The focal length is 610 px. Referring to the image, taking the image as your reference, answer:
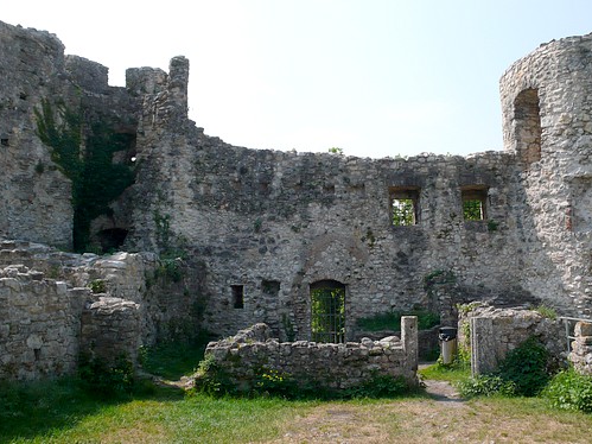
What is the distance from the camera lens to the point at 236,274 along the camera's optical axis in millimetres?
19505

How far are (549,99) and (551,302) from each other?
586 cm

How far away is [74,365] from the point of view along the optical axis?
11.1 meters

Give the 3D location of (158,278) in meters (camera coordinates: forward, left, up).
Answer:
(16.77, 3.74, -1.54)

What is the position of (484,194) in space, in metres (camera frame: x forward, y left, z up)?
(19.92, -6.29, 0.93)

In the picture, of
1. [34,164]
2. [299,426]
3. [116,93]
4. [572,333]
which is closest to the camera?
[299,426]

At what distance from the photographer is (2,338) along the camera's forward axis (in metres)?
9.50

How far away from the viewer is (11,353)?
31.6 feet

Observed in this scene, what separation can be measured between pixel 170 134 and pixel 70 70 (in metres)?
4.74

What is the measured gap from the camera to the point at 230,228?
1980cm

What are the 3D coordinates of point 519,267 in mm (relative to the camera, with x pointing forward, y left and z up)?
(18727, -7012, -1437)

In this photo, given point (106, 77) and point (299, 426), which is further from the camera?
point (106, 77)

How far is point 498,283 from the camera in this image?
1888 centimetres

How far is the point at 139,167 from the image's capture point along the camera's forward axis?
65.6ft

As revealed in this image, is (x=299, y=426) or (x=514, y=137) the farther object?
(x=514, y=137)

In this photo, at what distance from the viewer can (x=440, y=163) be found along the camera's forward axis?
19694 mm

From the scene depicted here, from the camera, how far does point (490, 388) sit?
455 inches

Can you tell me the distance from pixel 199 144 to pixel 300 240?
14.9 feet

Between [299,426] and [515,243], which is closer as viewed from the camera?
[299,426]

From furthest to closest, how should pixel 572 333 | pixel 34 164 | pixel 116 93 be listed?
pixel 116 93, pixel 34 164, pixel 572 333

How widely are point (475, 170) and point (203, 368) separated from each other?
39.2 feet

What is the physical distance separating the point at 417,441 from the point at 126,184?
14636 mm

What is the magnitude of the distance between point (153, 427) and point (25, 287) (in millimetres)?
3308
